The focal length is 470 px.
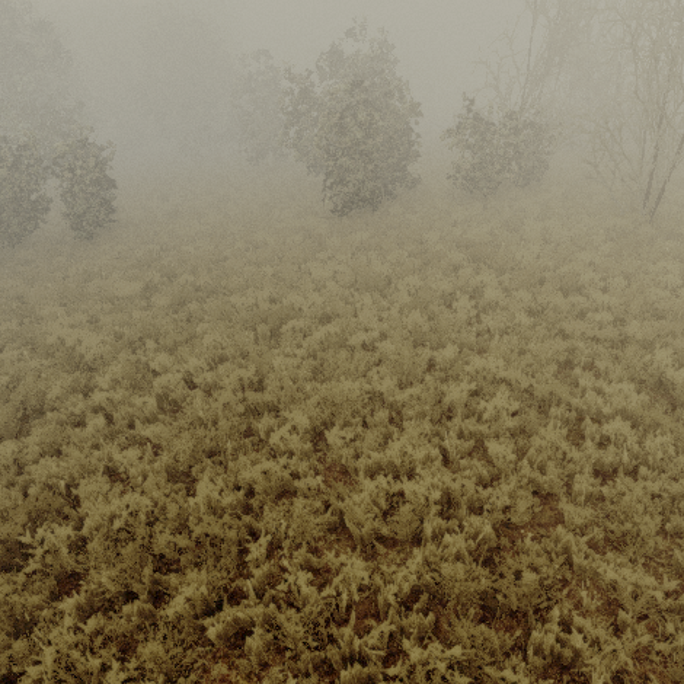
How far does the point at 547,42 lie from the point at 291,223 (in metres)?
12.4

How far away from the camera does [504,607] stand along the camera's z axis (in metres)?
4.59

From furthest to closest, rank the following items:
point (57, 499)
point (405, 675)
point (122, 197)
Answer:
point (122, 197)
point (57, 499)
point (405, 675)

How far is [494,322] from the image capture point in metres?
9.61

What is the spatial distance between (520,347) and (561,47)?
624 inches

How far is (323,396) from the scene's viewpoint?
782 cm

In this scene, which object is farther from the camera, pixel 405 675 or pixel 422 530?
pixel 422 530

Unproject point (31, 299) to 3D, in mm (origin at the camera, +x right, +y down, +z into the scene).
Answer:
(-8731, -1243, 13784)

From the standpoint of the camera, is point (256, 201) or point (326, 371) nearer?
point (326, 371)

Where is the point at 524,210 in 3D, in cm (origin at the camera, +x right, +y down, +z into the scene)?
(701, -505, 1721)

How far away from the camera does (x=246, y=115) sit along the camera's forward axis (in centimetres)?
3221

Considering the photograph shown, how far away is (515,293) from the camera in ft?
33.6

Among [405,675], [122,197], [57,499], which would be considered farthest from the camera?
[122,197]

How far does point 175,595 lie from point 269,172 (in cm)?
2996

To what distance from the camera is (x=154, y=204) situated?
25.9m

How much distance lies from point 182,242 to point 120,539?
13226 millimetres

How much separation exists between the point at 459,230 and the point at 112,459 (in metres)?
12.1

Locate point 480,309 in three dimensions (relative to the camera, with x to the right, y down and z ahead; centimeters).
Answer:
(318, -76, 1034)

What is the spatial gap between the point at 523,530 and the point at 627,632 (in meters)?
1.39

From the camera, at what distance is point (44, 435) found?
785 cm

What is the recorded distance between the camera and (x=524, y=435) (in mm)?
6897

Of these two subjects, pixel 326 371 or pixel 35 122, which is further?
pixel 35 122
